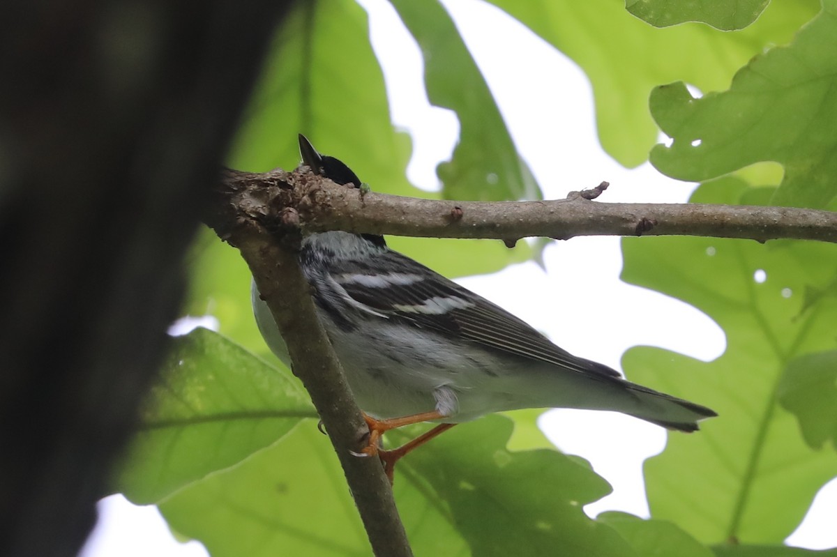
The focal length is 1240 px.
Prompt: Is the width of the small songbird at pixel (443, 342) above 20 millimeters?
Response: Yes.

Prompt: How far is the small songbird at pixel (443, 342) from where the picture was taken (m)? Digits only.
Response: 0.285

